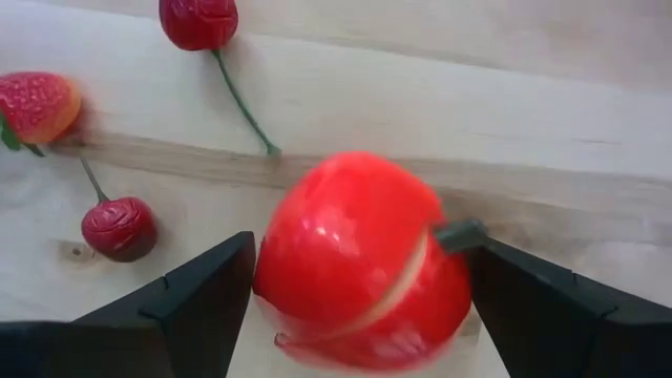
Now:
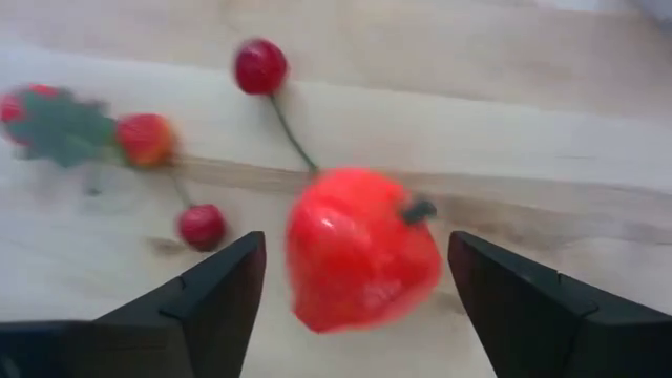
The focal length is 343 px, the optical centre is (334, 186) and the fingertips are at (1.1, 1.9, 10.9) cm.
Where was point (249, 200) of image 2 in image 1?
[186, 191]
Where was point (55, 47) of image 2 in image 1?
out of view
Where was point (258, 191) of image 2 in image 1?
[199, 180]
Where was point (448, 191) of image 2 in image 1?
[443, 183]
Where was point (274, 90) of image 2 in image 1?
[220, 46]
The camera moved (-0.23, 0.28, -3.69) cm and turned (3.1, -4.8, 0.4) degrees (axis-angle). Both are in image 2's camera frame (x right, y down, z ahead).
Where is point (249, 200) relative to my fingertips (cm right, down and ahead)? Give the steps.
Same point in image 1: (186, 191)
Lens distortion: small
Corrected for the turn = (186, 191) rotated by (-3.1, 4.8, -0.4) degrees = (219, 210)
Disparity in x = 219 - 249 = -30 px
Pixels from centre = 219 - 334 = -115 px
Depth = (focal length × move right - pixels from centre × move ahead) / disparity = (343 × (-0.23) - (-115) × (-3.69)) / (-30) = (-78.89 - 424.35) / (-30) = -503.24 / (-30) = 16.8 cm
Right of the camera = (x - centre x) × depth / focal length = (249 - 334) × 16.8 / 343 = -4.2 cm
Down from the camera = (y - centre y) × depth / focal length = (200 - 186) × 16.8 / 343 = 0.7 cm
From the fingertips = (right, down, depth) - fingertips = (-4.2, 0.7, 16.8) - (1.1, 1.9, 10.9) = (-5.3, -1.2, 5.9) cm
Would closing now pinch that exact spot? no
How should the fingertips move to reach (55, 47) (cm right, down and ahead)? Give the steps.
Same point in image 1: out of view, so can't triangulate
Depth by eye ≈ 18.3 cm
Right of the camera ≈ -15.1 cm
Down from the camera ≈ -7.5 cm
From the fingertips = (right, down, depth) - fingertips = (-15.1, -7.5, 18.3) - (1.1, 1.9, 10.9) = (-16.2, -9.4, 7.4) cm
Would closing now pinch that exact spot? no
